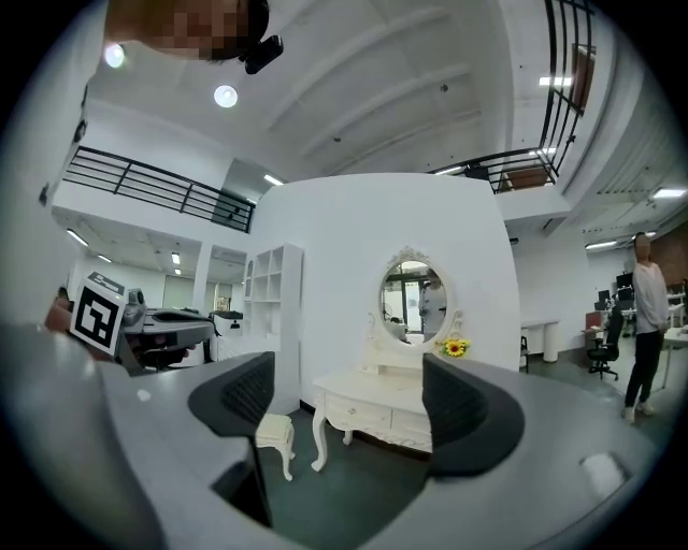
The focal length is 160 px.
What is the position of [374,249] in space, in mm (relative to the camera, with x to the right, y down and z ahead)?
(248, -206, 1310)

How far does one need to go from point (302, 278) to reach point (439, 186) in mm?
1614

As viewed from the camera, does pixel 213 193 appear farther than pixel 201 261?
Yes

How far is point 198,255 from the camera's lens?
8.586 feet

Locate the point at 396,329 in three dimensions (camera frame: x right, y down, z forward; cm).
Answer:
(36.1, 38.2, 107.3)

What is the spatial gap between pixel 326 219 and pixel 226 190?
12.644 feet

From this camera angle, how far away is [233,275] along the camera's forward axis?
4154 millimetres

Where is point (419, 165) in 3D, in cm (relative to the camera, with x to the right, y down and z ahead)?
(234.6, -339.5, 423.4)

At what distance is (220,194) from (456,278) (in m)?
4.60

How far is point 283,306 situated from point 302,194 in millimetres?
1624

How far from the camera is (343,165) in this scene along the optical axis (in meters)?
4.60

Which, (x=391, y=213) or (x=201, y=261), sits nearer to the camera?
(x=391, y=213)

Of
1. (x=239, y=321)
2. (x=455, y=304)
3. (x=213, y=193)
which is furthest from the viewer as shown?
(x=213, y=193)

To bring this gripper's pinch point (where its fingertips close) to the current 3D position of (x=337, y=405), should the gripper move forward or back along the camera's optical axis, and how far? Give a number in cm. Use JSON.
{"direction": "forward", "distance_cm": 62.2}

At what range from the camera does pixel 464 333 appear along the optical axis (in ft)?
2.61

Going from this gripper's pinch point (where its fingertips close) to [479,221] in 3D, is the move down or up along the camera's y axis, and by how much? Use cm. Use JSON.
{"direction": "up", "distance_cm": 39.8}

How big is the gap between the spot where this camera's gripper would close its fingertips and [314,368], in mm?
1696

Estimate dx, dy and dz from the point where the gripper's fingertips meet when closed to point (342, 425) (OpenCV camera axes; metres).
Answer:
(-0.004, 0.770, 0.585)

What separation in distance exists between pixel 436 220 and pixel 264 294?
1.98 m

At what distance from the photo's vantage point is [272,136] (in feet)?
11.91

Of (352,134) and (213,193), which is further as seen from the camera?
(352,134)

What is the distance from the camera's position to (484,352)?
706 mm

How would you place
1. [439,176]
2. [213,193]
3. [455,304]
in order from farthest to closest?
1. [213,193]
2. [439,176]
3. [455,304]

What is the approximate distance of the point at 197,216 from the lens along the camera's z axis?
8.579ft

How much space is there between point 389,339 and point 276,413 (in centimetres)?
143.8

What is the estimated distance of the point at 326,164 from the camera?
4572 mm

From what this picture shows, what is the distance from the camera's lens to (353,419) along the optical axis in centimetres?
67.1
